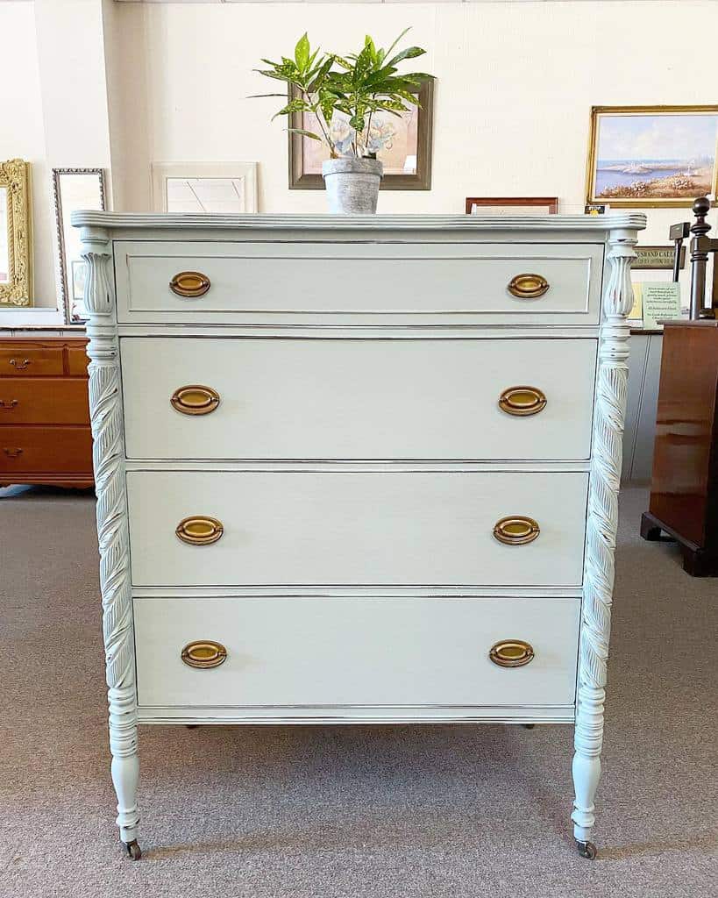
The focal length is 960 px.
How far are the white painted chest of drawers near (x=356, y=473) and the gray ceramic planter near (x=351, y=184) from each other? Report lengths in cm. 53.5 cm
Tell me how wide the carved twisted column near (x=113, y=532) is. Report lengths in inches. 1.9 in
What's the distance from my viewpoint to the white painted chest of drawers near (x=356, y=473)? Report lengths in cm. 171.9 cm
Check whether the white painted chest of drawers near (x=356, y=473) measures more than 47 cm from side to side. yes
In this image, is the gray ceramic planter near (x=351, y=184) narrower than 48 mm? no
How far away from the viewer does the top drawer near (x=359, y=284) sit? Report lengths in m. 1.663 m
